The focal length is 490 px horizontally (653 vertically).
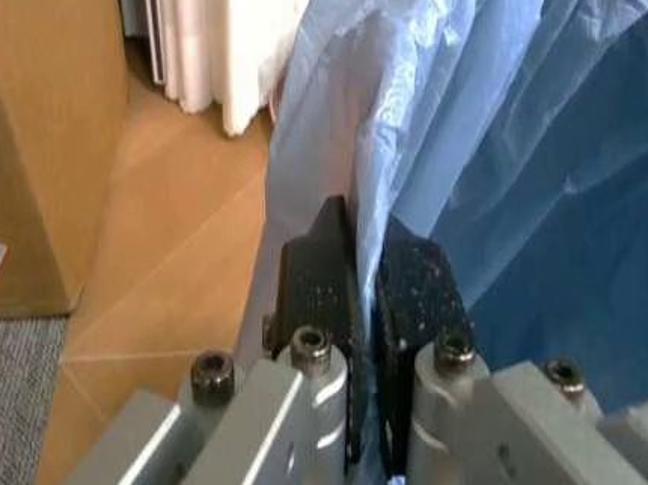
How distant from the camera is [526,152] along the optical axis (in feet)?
0.709

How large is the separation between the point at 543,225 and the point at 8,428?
1.663ft

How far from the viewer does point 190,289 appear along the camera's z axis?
0.587 metres

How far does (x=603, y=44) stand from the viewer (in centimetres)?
17.9

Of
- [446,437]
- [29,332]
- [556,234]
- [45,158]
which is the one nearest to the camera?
[446,437]

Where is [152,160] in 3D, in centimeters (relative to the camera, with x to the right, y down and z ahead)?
(-24.6, -8.9, 69.5)

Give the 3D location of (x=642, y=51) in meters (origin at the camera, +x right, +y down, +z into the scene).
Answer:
(0.124, -0.056, 0.189)

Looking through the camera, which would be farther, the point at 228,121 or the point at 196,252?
the point at 228,121

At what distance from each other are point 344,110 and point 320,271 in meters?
0.042

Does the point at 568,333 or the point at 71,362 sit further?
the point at 71,362

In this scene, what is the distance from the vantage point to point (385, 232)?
0.112 m

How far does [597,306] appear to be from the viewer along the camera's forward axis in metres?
0.261

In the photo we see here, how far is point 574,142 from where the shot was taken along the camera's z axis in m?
0.218

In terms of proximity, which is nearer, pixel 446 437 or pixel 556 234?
pixel 446 437

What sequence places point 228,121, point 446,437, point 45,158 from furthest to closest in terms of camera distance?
1. point 228,121
2. point 45,158
3. point 446,437

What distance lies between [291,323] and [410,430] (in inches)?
1.10

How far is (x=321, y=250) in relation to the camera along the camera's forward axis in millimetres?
114

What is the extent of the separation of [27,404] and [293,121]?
47.6cm

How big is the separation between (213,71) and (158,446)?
687 mm

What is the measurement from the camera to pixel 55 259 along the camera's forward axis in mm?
496

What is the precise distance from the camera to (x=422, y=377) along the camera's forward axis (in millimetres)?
87

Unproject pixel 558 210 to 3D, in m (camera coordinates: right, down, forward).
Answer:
(0.115, -0.012, 0.240)

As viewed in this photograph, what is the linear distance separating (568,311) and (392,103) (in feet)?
0.657
